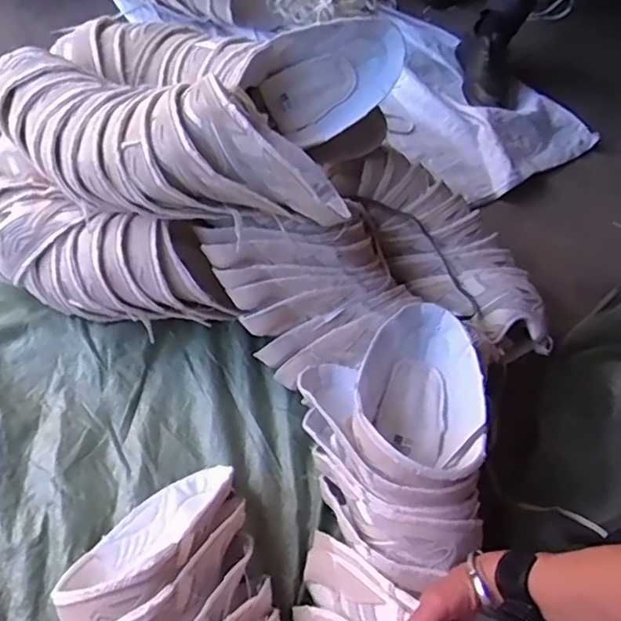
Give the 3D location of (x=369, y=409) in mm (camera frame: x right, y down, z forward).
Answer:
(66, 110, 658)

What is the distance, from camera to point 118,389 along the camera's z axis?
808 mm

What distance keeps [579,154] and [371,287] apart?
81.0cm

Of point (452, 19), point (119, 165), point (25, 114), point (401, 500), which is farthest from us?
point (452, 19)

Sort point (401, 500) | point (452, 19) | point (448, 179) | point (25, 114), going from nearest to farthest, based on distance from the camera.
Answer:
1. point (401, 500)
2. point (25, 114)
3. point (448, 179)
4. point (452, 19)

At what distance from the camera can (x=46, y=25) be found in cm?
130.4

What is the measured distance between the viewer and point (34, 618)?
63.9 cm

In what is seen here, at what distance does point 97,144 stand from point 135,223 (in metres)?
0.111

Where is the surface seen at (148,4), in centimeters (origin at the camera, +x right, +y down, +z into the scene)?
(-36.0, -68.0, 131.9)

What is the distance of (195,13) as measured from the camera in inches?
51.00

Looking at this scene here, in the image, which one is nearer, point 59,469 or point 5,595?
point 5,595

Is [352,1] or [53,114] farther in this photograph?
[352,1]

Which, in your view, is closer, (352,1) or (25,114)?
(25,114)

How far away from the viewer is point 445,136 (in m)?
1.296

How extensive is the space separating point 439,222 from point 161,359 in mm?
444

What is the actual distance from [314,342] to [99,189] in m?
0.329

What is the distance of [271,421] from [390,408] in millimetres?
179

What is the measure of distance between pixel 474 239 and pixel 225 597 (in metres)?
0.570

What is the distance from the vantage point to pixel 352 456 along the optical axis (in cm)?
64.8

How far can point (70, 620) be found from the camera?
563 millimetres

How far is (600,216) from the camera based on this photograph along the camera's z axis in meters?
1.288

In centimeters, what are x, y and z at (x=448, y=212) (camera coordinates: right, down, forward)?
(19.9, -14.3, 86.1)

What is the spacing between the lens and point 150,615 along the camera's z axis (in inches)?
21.40
